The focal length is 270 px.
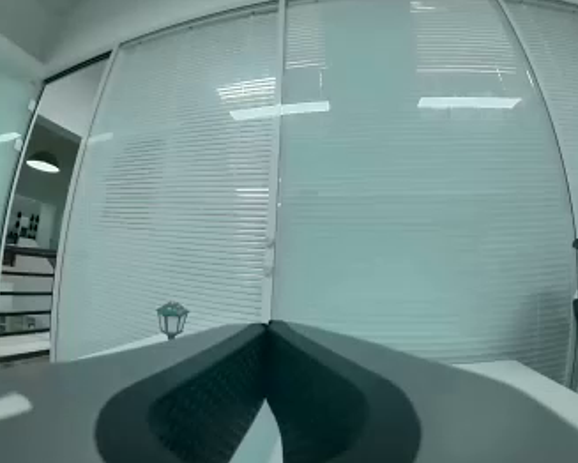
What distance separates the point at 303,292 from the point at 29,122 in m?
2.26

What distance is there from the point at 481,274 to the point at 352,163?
0.55 m

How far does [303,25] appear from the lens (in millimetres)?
972

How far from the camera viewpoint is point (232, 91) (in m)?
1.01

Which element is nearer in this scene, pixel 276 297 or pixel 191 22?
pixel 276 297

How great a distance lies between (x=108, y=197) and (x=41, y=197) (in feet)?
12.11

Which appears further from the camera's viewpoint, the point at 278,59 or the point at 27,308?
the point at 27,308

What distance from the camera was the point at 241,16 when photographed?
1069mm

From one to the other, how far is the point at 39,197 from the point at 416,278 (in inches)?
192.86

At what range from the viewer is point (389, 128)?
0.86 meters

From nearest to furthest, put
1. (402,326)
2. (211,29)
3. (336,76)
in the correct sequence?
(402,326)
(336,76)
(211,29)

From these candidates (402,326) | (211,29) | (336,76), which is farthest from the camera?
(211,29)

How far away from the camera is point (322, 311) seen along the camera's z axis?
0.84 m

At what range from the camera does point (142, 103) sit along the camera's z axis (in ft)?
3.64

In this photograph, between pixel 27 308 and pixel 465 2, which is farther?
pixel 27 308

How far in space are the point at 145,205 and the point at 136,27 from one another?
46.85 inches

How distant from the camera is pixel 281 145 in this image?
92.8 centimetres

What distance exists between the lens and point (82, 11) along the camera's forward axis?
1387 millimetres

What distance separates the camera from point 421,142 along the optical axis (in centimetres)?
83.3

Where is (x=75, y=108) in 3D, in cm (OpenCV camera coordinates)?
(-188.1, -103.0, 176.1)

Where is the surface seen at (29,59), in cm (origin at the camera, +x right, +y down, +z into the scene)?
(-198.9, -125.3, 122.7)

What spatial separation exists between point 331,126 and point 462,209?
20.56 inches

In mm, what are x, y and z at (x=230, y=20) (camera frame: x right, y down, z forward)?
(-284, -1065, 1077)
